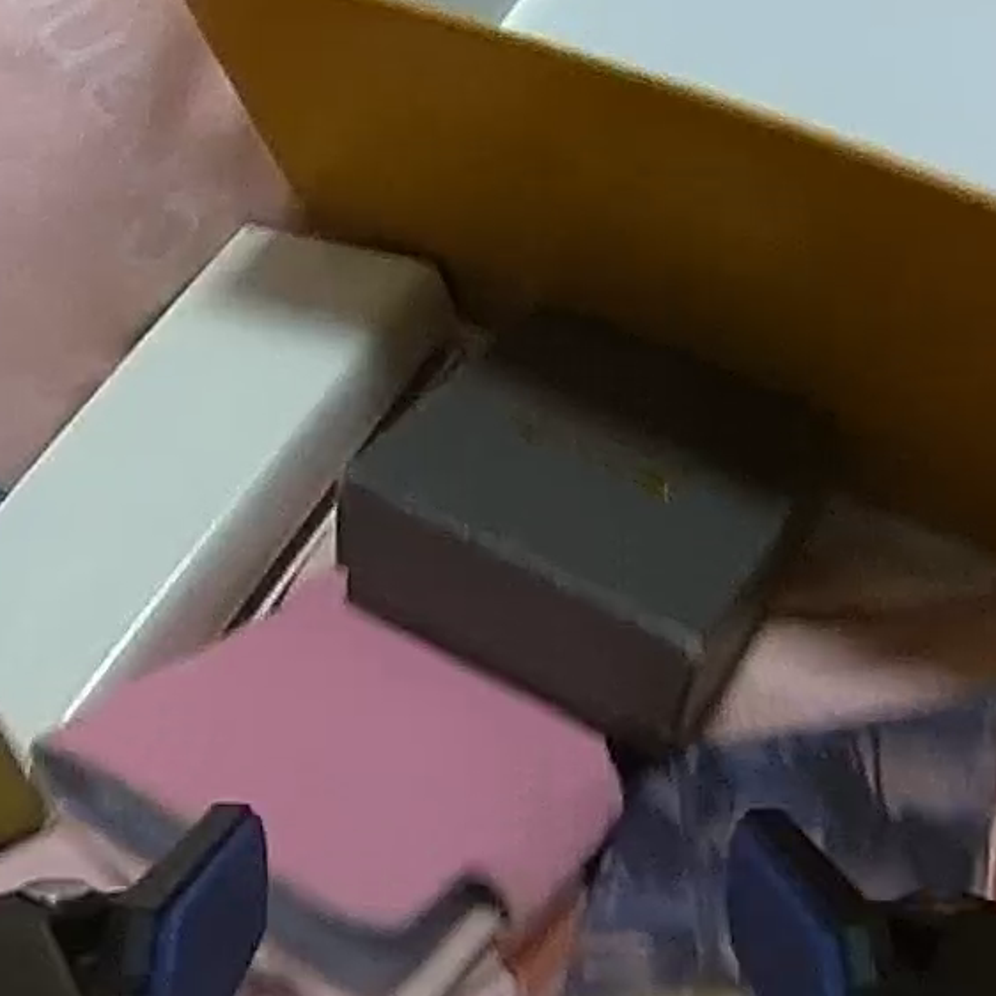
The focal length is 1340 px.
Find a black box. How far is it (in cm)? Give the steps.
Pixel: (587, 505)
Edges: (399, 417), (765, 600)
Apparent span = sqrt((765 - 399)**2 + (600 - 417)**2) = 409 px
Actual span ~ 7.9 cm
Distance from the camera = focal length * actual span / apparent span = 1340 * 7.9 / 409 = 25.9 cm
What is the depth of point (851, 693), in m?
0.264
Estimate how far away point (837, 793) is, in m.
0.212
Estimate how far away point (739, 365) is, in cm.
27.0
